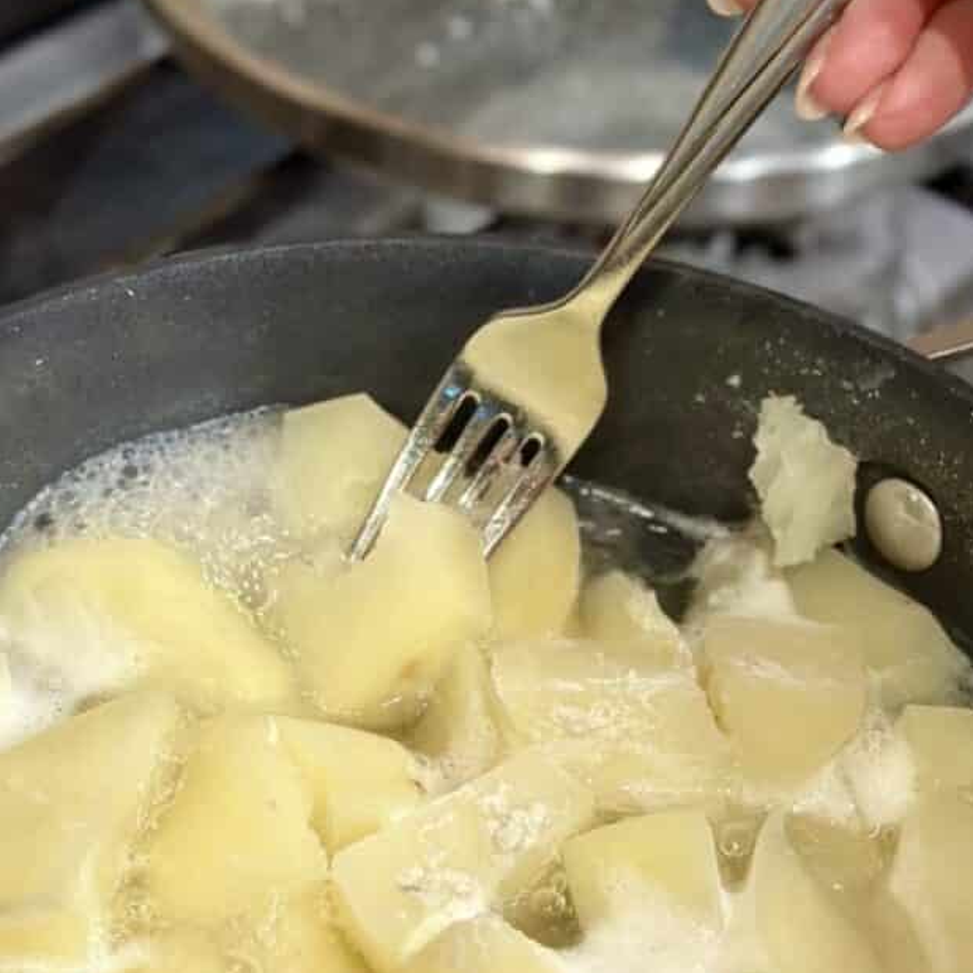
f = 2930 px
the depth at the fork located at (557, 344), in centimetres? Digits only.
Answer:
48.2
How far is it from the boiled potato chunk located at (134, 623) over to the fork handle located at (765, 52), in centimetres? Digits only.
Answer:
13.8
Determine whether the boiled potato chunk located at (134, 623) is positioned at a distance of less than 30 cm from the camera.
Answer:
No
